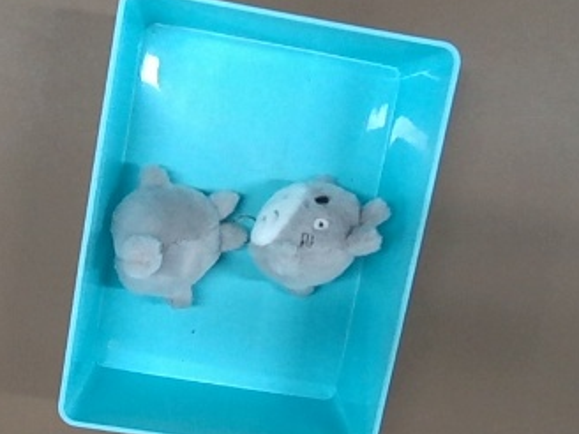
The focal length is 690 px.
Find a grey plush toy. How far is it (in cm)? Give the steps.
Position in the image: (311, 230)
Opposite edges: (259, 266), (356, 201)
Size in pixels = √((356 − 259)² + (266 − 201)²) = 117 px
Real size ≈ 9.1 cm
Depth = focal length × real size ÷ size in pixels = 690 × 9.1 ÷ 117 = 53.7 cm
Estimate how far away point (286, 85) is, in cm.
57.9
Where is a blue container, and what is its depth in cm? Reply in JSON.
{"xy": [244, 97], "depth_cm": 57.9}
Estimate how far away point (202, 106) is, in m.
0.58
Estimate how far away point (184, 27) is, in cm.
56.6
